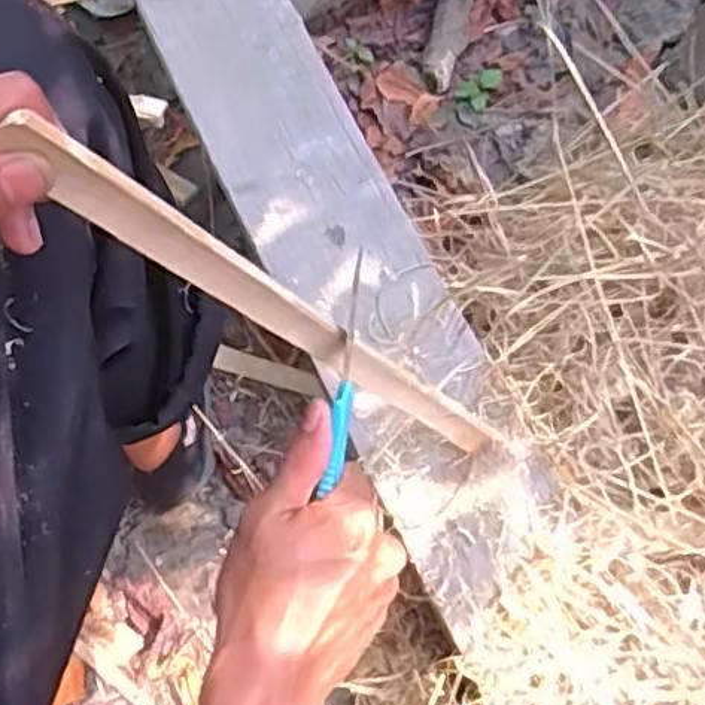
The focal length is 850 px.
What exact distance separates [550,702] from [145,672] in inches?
12.85

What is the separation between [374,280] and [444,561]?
0.20m

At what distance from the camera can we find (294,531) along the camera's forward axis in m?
0.37

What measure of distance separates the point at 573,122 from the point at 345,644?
64.3 centimetres

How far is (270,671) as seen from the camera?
353 mm

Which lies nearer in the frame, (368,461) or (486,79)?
(368,461)

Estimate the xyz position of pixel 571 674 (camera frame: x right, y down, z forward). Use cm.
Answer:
(12.8, 19.4, 54.4)

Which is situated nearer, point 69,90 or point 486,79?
point 69,90

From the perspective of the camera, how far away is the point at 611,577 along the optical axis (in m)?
0.55

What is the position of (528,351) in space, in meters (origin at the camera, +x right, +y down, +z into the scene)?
(0.136, -0.002, 0.709)

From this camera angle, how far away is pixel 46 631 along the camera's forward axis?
373 mm

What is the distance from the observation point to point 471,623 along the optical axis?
0.56m

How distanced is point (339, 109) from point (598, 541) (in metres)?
0.35

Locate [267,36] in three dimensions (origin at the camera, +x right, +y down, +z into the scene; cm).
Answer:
(-6.9, -25.0, 65.8)

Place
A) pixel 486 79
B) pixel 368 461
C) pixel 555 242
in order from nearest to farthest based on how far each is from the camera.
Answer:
pixel 368 461
pixel 555 242
pixel 486 79

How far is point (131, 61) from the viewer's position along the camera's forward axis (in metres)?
0.89

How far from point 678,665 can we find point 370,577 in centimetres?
25.7

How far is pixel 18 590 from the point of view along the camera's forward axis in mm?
328

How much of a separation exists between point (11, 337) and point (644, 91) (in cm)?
69.1

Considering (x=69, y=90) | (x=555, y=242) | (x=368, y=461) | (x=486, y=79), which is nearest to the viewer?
(x=69, y=90)

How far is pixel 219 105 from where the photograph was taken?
0.65 meters

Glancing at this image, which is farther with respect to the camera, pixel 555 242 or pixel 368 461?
pixel 555 242

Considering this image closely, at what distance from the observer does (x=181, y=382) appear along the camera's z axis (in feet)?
1.71
